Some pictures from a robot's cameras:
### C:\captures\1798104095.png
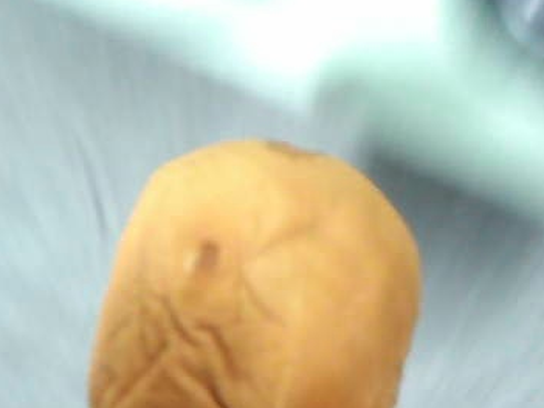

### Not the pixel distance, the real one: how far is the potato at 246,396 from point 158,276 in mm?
18 mm

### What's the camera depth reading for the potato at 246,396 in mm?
84 mm

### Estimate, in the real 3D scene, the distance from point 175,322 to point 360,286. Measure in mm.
24 mm

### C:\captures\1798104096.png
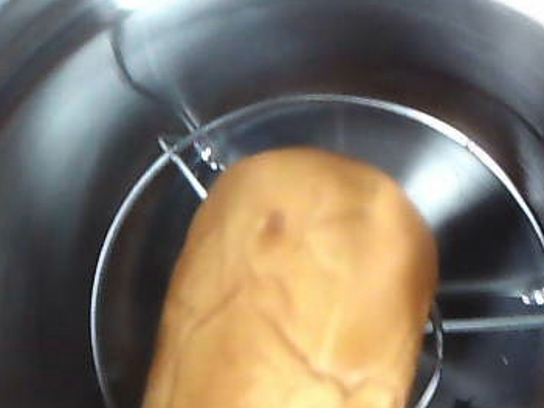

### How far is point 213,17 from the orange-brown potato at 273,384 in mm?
68 mm

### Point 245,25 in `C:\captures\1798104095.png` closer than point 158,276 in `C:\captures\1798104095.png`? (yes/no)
no

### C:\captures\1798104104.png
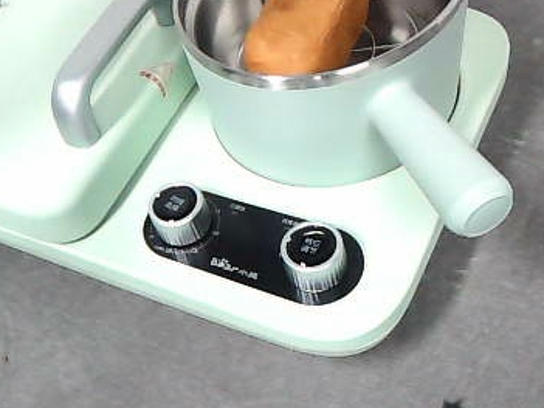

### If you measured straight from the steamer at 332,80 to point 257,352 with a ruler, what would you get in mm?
169 mm

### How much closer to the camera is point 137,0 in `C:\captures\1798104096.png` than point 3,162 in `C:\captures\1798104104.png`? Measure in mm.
296 mm

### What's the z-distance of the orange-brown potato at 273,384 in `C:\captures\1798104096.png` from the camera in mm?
108 mm

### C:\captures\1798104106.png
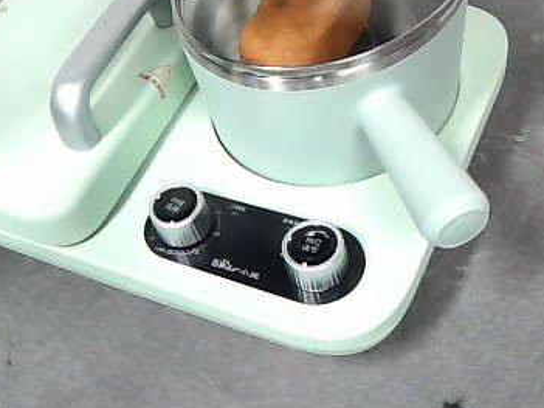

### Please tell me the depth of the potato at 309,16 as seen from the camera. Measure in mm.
384 mm

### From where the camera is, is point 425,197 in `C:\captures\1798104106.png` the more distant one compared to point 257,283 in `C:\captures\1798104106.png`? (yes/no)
no

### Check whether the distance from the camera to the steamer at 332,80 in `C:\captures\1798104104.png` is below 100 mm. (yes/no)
no

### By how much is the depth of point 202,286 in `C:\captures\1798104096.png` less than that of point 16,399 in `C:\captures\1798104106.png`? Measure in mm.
310 mm

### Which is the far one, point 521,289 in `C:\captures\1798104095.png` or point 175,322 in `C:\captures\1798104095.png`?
point 521,289 in `C:\captures\1798104095.png`

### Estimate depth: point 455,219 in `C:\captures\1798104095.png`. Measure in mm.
210 mm

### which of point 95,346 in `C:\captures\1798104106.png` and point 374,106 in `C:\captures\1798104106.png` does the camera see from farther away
point 95,346 in `C:\captures\1798104106.png`

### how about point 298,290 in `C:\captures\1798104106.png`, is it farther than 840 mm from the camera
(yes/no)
no

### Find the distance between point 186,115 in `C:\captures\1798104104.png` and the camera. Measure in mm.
468 mm

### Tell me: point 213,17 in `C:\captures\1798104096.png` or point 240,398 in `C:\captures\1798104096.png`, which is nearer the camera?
point 240,398 in `C:\captures\1798104096.png`

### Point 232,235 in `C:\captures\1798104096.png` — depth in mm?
113 mm

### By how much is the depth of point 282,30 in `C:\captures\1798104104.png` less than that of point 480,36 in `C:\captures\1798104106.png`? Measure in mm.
79 mm

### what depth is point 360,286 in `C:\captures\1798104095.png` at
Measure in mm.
88 mm

